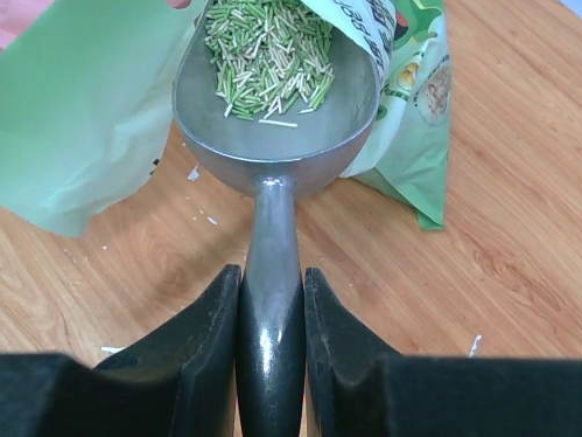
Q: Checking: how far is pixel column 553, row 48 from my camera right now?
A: It's 49.8 centimetres away.
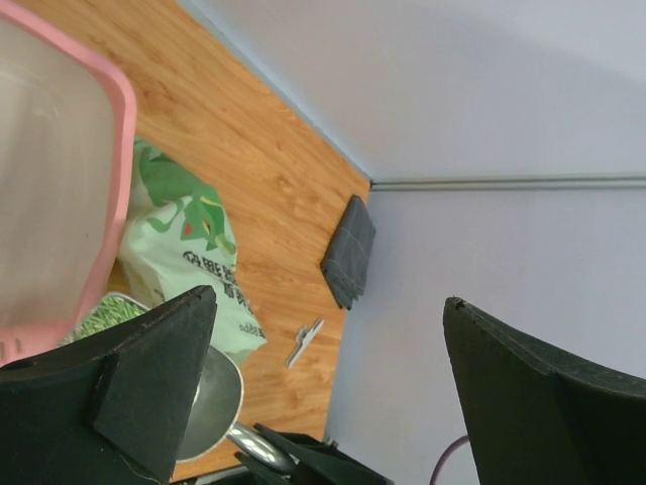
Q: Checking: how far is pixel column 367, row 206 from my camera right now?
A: It's 119.1 centimetres away.
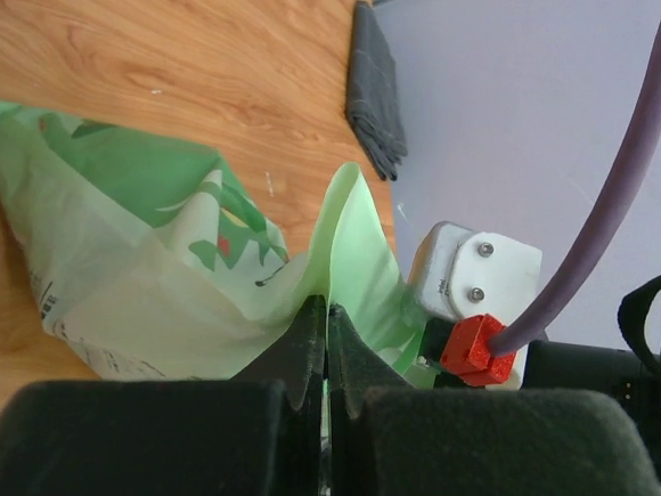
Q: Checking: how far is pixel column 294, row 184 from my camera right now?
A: It's 52.7 centimetres away.
